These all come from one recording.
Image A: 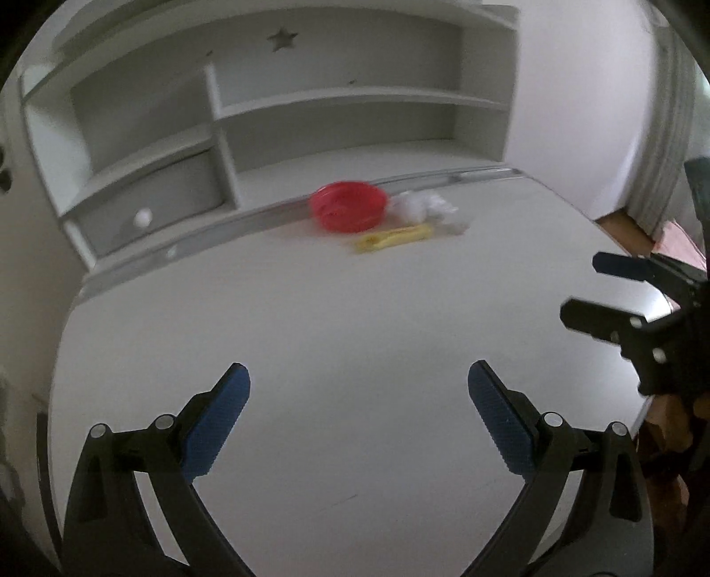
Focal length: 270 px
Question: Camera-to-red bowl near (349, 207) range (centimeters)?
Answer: 30.1 centimetres

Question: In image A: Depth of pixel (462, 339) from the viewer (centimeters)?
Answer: 18.8 centimetres

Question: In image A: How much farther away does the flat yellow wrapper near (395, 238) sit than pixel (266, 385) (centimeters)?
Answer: 8.9 centimetres

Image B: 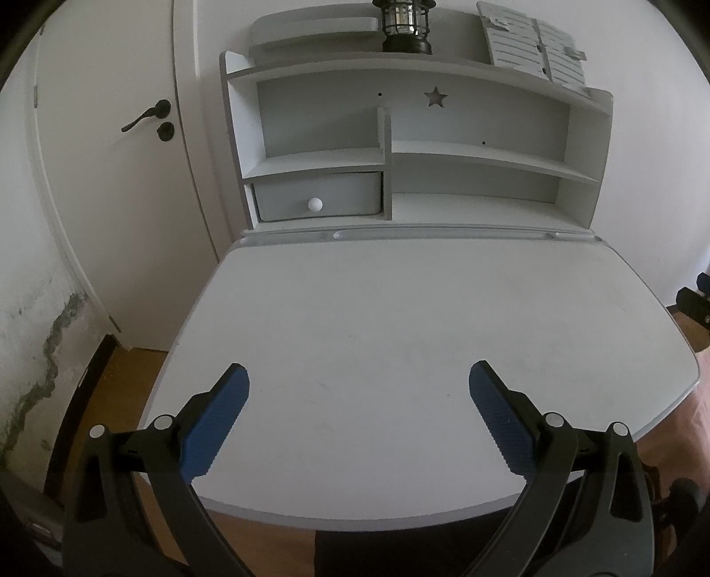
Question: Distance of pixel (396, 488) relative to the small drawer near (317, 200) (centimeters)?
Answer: 43.0 centimetres

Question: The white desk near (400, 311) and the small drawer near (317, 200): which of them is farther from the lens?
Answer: the small drawer

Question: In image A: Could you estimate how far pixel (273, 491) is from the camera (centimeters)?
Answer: 11.9 centimetres

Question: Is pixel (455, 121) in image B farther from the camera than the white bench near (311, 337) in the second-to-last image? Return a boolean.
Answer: true

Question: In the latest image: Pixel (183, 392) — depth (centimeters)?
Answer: 21.6 centimetres

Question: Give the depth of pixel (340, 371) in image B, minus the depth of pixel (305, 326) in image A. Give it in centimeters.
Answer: 3.9 centimetres

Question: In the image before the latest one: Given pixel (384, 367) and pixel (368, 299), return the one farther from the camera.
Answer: pixel (368, 299)

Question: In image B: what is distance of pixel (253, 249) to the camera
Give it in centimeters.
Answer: 42.0 centimetres

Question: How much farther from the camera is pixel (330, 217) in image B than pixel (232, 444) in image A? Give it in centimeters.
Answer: 35.2 centimetres

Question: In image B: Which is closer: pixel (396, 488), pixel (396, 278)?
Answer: pixel (396, 488)

